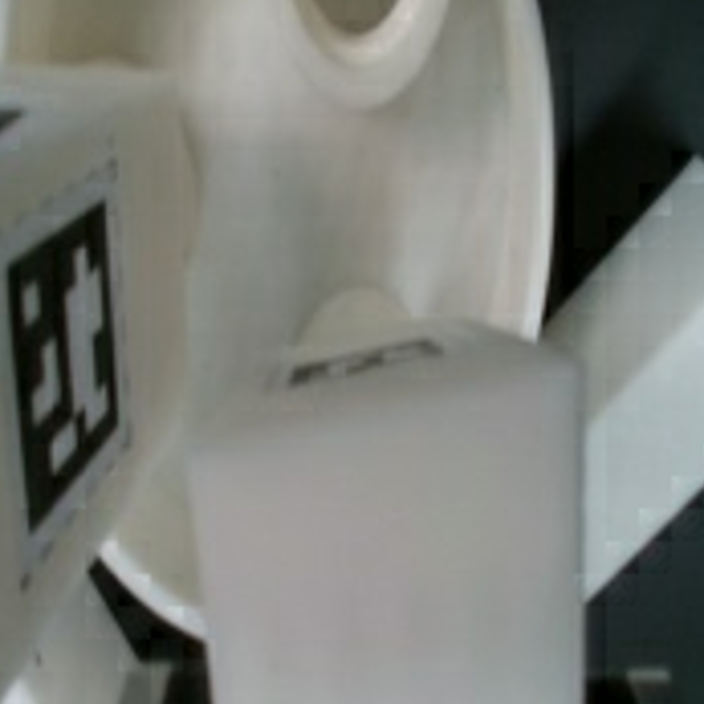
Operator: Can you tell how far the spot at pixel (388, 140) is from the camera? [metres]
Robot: 0.129 m
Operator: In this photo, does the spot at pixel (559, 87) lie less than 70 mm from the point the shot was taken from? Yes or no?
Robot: no
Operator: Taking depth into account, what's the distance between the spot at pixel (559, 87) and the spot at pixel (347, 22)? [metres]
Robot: 0.046 m
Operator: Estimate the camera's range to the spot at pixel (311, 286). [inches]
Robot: 5.3 in
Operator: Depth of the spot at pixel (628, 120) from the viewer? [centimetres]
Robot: 13.9 cm
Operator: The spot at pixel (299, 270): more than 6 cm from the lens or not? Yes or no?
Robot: yes
